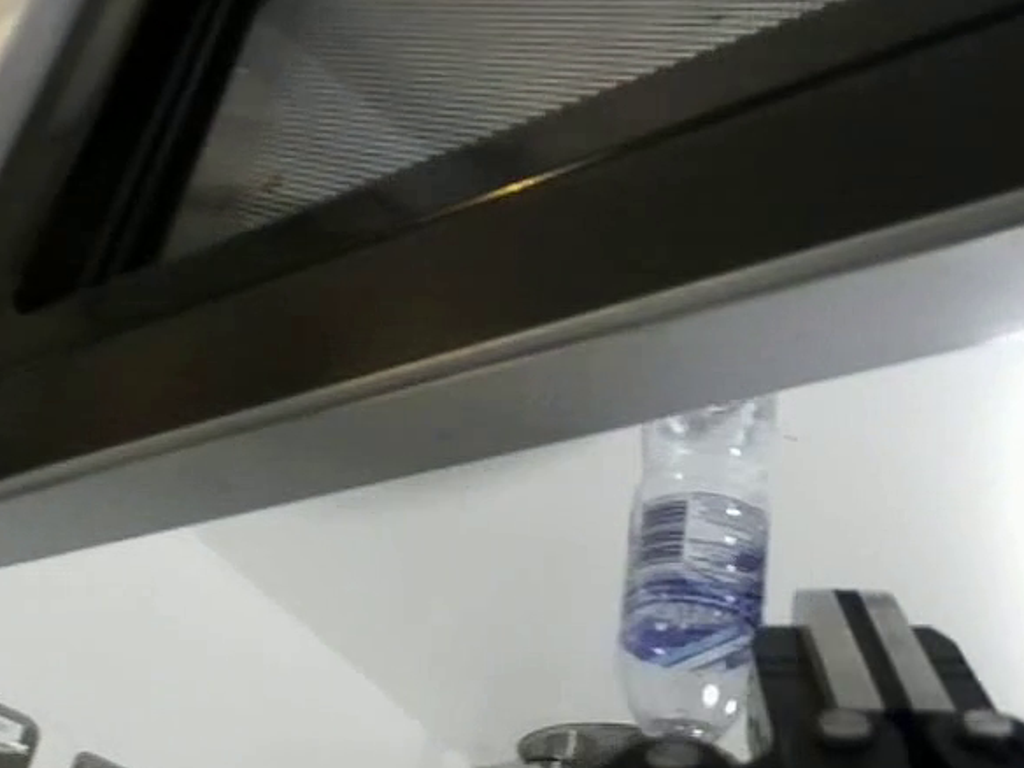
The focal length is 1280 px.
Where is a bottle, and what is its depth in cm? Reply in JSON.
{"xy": [693, 584], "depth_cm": 65.3}
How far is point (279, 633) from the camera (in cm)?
108.9
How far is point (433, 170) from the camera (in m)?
0.226
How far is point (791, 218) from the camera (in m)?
0.172
